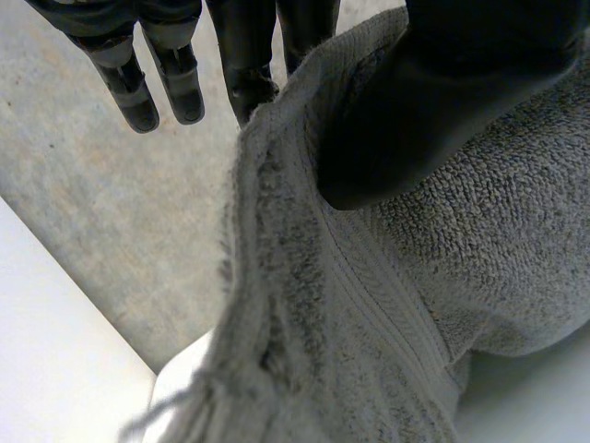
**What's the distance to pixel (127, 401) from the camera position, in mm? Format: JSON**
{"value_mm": 591}

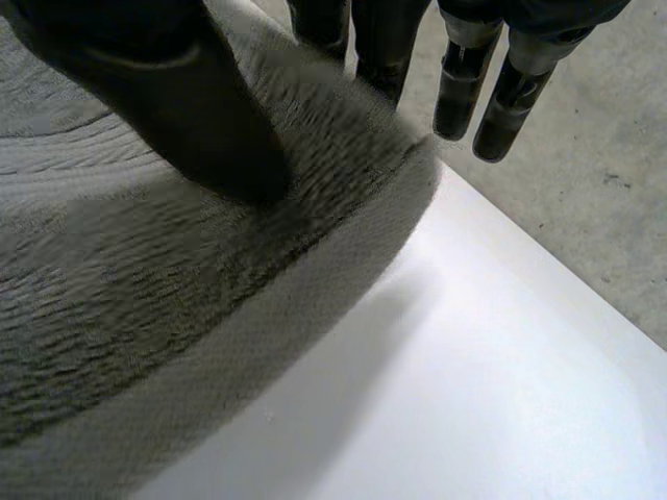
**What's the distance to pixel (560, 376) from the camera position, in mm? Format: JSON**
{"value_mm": 348}

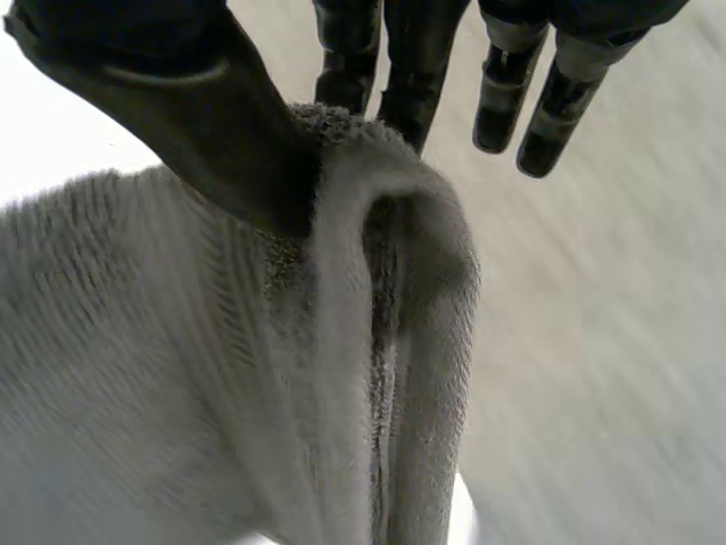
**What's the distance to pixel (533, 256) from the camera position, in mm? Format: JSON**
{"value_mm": 595}

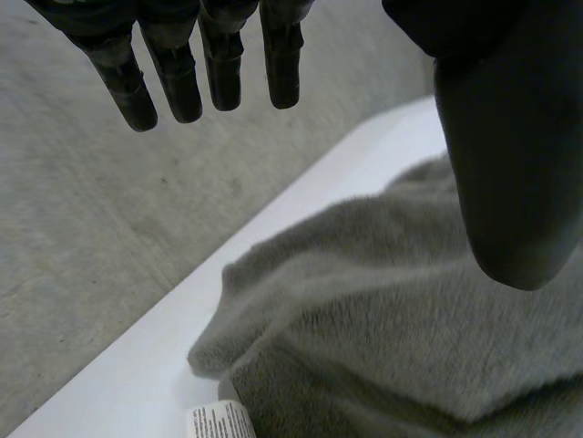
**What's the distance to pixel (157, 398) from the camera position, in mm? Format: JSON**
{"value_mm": 359}

